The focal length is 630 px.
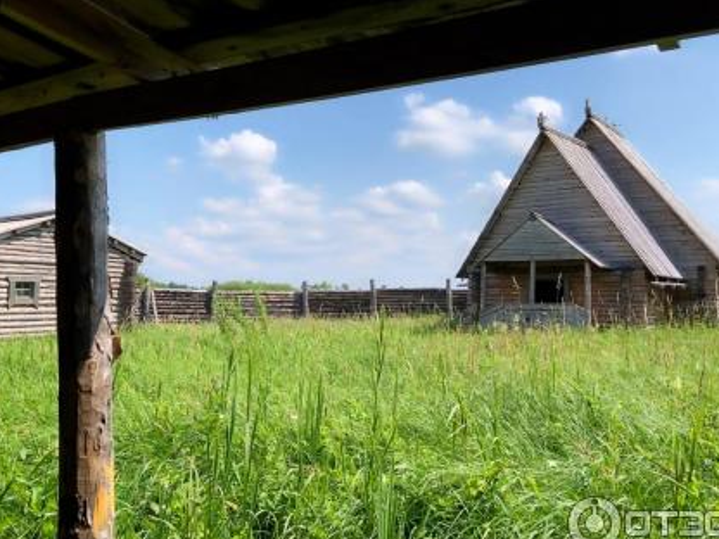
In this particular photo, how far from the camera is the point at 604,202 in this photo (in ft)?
66.2

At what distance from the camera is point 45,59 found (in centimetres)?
214

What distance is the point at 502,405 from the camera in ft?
16.0

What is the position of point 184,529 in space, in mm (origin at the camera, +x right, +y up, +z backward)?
(-657, -975, -2317)

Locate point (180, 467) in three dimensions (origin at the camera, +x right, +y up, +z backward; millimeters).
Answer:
(-1042, -1153, -3606)

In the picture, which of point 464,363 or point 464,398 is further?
point 464,363

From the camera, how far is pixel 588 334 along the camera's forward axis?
12.0m

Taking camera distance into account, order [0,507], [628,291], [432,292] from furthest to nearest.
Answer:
[432,292], [628,291], [0,507]

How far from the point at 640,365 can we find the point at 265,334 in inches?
223

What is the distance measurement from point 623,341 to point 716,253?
13649 mm

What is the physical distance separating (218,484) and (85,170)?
1.58 meters

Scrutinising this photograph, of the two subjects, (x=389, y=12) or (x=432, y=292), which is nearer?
(x=389, y=12)

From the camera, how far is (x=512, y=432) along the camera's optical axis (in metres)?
4.32

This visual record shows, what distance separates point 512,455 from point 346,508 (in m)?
1.40

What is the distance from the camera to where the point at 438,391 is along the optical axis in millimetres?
5665

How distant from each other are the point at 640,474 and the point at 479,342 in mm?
6039

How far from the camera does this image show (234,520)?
9.42 feet

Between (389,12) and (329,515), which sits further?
(329,515)

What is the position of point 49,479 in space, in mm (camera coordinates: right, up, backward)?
(-1641, -1113, -3221)

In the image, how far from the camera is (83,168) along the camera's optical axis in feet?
7.41

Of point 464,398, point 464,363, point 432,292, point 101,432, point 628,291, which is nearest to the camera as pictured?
point 101,432

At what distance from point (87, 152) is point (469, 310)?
19620 mm

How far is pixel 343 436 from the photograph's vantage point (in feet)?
13.2
